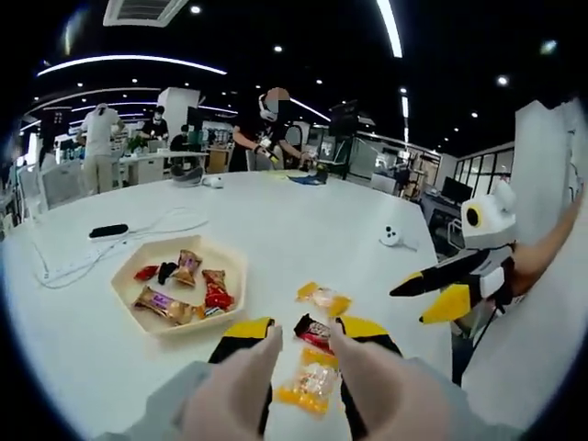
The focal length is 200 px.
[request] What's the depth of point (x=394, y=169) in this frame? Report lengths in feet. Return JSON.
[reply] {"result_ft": 15.9}
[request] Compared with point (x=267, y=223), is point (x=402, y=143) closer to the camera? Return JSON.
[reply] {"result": false}
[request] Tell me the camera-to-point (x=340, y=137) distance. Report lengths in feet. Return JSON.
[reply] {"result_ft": 5.8}
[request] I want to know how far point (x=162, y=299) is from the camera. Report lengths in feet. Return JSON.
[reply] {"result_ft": 0.6}
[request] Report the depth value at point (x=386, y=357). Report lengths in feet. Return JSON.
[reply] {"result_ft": 0.2}
